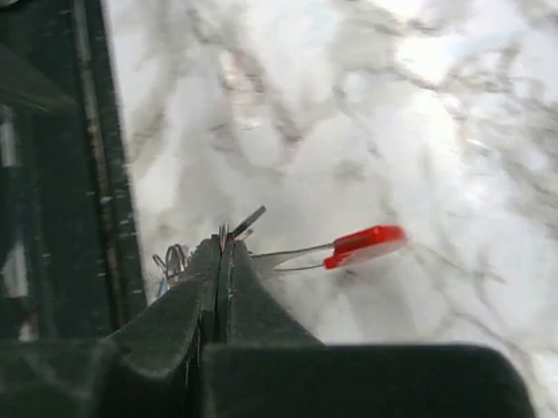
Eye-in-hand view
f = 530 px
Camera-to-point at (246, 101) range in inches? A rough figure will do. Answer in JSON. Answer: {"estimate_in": 13}
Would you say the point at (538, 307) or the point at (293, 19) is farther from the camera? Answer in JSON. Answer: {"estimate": "point at (293, 19)"}
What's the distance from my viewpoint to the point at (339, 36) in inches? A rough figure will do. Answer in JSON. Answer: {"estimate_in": 13}
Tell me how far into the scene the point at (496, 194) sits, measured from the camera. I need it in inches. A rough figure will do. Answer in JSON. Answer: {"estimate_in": 11}
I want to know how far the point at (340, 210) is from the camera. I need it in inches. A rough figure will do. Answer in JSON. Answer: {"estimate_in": 12}
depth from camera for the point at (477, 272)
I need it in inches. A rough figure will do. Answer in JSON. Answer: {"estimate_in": 11}
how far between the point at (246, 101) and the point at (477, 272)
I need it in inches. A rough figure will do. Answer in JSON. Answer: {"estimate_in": 7}
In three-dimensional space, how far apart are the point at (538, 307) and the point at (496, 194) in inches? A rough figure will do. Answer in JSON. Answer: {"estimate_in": 2}
